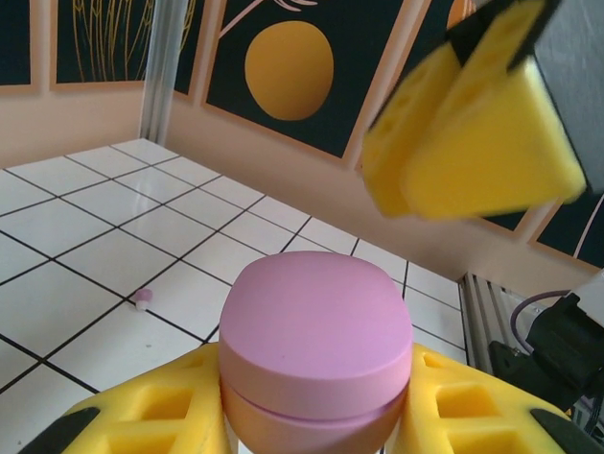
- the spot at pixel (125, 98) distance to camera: 73 cm
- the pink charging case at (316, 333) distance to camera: 7 cm
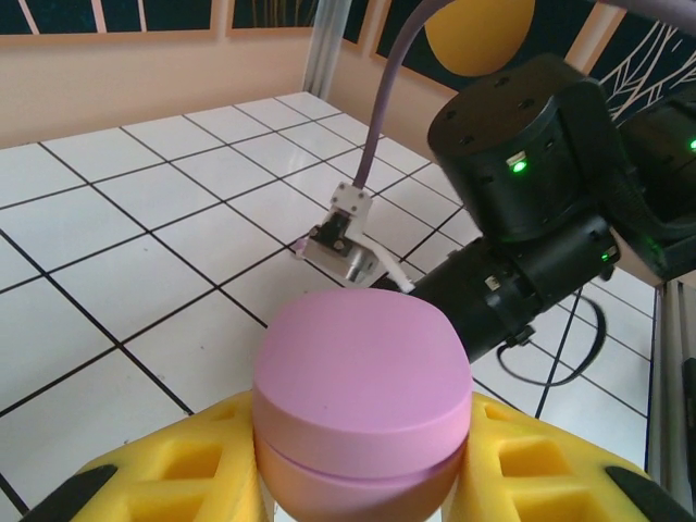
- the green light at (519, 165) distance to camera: 18 cm
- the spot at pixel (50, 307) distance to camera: 34 cm
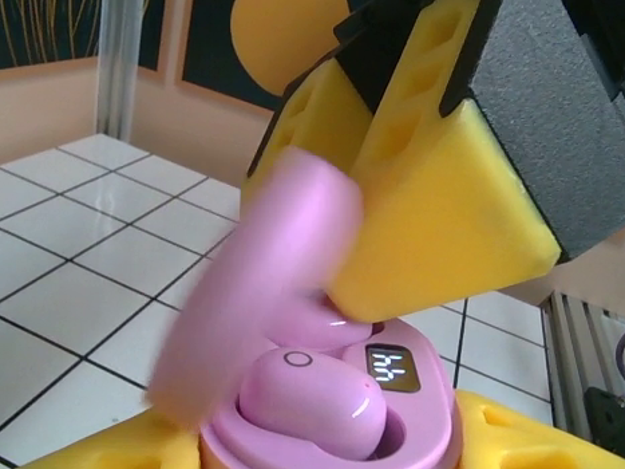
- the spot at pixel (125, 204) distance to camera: 66 cm
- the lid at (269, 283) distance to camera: 7 cm
